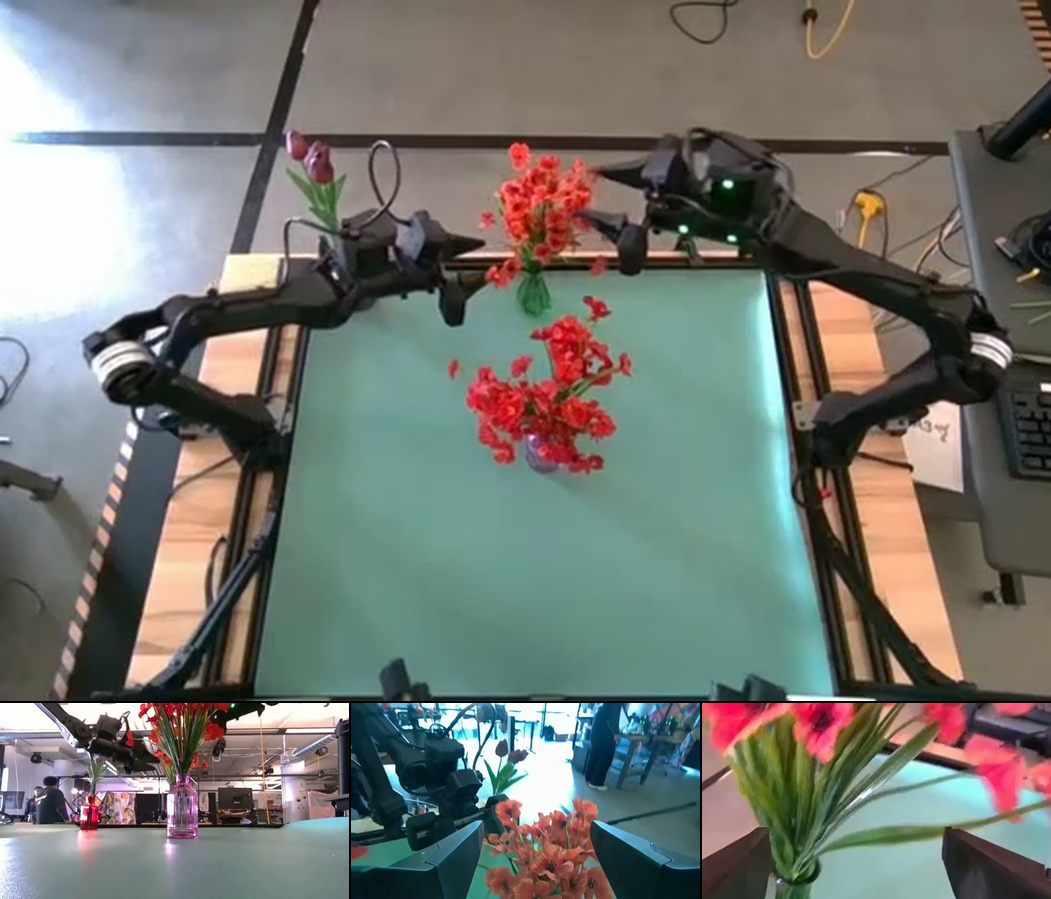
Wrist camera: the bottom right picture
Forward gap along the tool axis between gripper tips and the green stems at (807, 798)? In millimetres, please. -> 74
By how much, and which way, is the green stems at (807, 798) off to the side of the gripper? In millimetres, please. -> left 24
